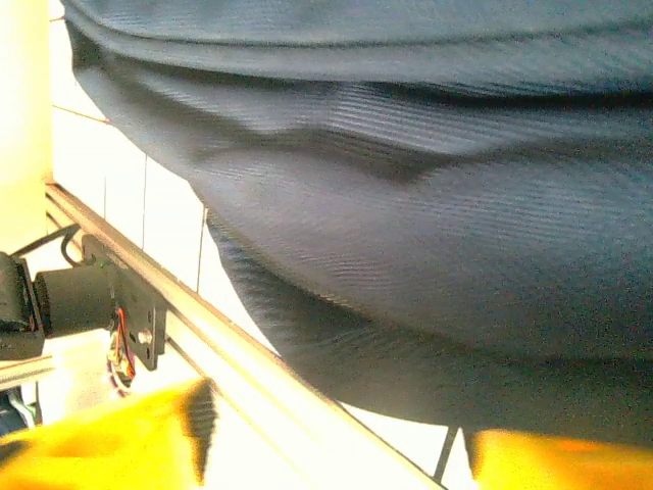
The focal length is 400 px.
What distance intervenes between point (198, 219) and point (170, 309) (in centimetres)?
9.2

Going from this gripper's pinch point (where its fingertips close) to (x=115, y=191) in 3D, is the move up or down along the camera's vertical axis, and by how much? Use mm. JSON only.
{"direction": "up", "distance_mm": 91}

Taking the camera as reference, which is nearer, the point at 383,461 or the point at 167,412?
the point at 167,412

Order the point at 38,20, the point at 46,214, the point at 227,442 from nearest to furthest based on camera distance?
the point at 227,442 < the point at 38,20 < the point at 46,214

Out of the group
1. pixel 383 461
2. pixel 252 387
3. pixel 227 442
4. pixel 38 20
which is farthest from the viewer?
pixel 38 20

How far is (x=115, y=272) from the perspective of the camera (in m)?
0.381

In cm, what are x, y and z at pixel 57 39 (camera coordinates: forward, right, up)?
(48.1, -32.4, 25.3)

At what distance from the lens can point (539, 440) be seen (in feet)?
0.212

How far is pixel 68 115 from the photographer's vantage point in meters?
0.480

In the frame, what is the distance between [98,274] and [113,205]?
0.071 meters

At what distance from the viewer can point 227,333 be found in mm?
262

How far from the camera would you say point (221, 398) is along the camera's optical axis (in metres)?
0.276

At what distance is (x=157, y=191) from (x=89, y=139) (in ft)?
0.585

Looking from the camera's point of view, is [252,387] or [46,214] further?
[46,214]

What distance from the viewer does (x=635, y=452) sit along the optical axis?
0.194ft

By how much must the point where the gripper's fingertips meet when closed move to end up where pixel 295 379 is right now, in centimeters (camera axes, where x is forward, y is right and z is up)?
(12.3, -1.9, -3.5)

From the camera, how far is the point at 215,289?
0.897 feet

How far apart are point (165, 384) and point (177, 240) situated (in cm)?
13.3

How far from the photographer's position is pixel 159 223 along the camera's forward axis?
326 millimetres

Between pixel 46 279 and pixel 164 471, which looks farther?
pixel 46 279

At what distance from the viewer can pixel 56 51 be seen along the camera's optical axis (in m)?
0.490

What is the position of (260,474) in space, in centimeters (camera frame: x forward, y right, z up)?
(25.4, -4.2, -14.3)

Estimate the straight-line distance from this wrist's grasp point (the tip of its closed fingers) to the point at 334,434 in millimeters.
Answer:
117

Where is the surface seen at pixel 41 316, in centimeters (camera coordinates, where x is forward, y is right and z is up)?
(33.2, -23.7, -5.6)

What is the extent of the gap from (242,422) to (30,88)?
1.779 ft

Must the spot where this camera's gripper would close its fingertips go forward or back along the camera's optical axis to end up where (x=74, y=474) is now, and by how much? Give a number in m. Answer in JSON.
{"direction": "back", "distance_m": 0.036}

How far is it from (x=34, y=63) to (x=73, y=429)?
0.632 m
